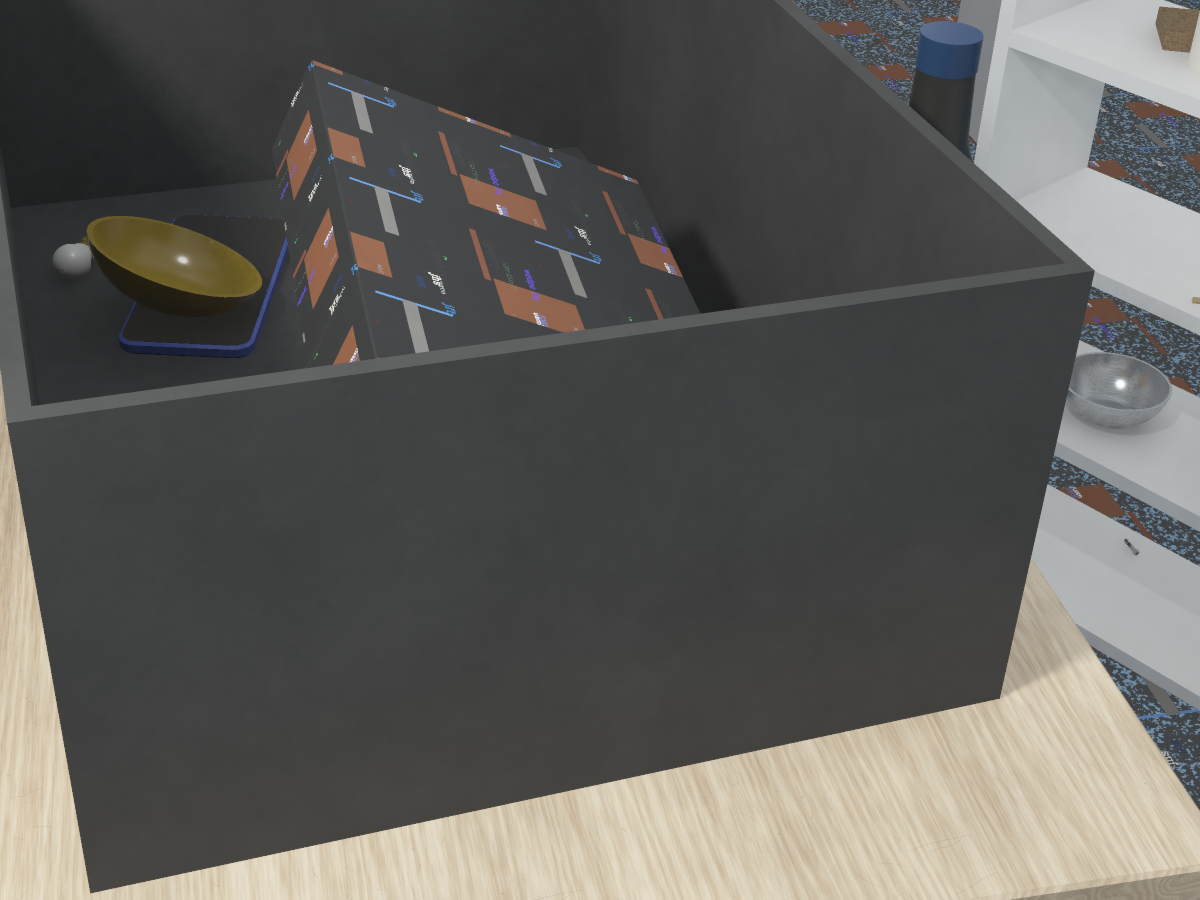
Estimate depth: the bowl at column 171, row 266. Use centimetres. 106.6 centimeters from the camera.
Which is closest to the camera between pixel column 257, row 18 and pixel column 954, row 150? Pixel column 954, row 150 is closest.
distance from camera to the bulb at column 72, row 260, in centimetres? Around 106.9 centimeters.
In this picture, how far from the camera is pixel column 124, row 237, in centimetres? The depth is 105.2 centimeters.
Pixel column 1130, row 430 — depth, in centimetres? Roughly 206.7 centimeters.
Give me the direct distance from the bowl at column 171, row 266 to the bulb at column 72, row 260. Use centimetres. Roughly 6.0 centimeters.
